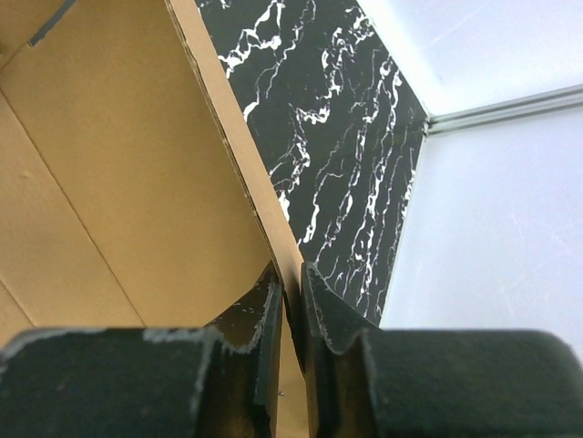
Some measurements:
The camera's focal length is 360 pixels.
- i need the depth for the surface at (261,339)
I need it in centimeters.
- 7.6 centimeters
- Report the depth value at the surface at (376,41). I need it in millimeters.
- 563 millimeters
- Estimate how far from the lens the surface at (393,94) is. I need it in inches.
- 23.4 inches
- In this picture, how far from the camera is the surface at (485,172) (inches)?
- 24.9 inches
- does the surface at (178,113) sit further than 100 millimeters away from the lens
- yep
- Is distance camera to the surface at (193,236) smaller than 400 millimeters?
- yep
